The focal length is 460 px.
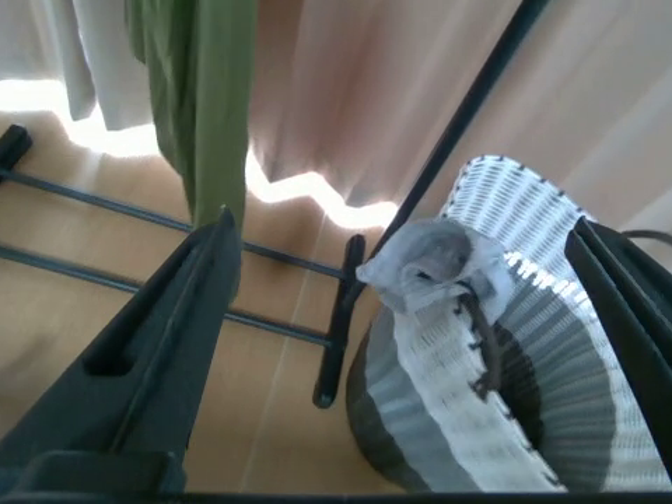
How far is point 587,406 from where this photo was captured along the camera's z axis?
695 millimetres

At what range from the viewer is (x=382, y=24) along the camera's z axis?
29.13 inches

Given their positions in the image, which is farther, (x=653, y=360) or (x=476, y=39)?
(x=476, y=39)

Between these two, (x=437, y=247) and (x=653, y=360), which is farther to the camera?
(x=437, y=247)

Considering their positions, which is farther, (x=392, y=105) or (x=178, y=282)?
(x=392, y=105)

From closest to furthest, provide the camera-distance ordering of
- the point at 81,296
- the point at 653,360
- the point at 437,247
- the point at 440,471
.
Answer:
the point at 653,360 → the point at 437,247 → the point at 440,471 → the point at 81,296

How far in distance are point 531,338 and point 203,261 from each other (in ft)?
2.607

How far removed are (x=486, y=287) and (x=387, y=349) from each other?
0.243 metres

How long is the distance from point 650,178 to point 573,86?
32.0 cm

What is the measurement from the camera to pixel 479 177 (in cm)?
69.3

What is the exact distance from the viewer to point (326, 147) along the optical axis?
3.348ft

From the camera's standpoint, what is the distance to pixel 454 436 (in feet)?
1.778

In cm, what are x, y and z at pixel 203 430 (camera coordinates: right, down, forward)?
(-22.1, 30.2, 78.8)

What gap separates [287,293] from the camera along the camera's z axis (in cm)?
93.5

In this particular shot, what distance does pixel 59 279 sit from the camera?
835mm

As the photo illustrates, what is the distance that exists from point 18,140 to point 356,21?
70.1cm

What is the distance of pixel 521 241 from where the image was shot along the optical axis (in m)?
0.732

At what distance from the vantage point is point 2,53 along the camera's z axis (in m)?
0.886

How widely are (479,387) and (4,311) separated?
0.764 meters

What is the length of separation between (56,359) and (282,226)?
0.469 metres

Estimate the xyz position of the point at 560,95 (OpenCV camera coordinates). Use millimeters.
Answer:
(412, -286, 803)

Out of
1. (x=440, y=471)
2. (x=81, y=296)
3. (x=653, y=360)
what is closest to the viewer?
(x=653, y=360)

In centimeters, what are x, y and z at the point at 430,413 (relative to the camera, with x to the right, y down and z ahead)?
(12.2, 20.7, 57.4)
